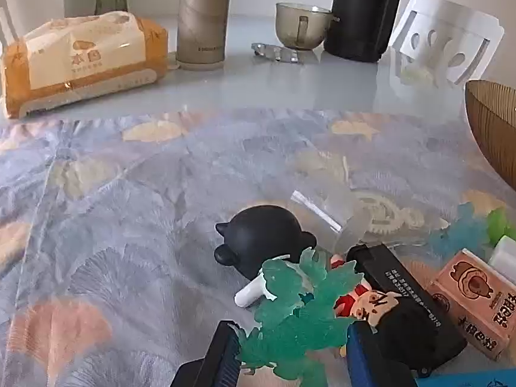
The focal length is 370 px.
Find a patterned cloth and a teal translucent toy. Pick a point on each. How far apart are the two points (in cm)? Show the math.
Patterned cloth: pixel (47, 272), depth ≈ 16.6 cm
Teal translucent toy: pixel (296, 322), depth ≈ 12.3 cm
Difference in the image plane ≈ 13.3 cm
Depth difference = 16.6 - 12.3 = 4.3 cm
Straight-line distance = sqrt(difference in the image plane^2 + depth difference^2) = sqrt(13.3^2 + 4.3^2) = 14.0 cm
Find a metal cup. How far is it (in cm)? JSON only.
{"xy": [299, 27], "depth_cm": 56.7}
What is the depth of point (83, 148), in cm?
26.0
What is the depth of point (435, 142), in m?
0.37
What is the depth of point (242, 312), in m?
0.17
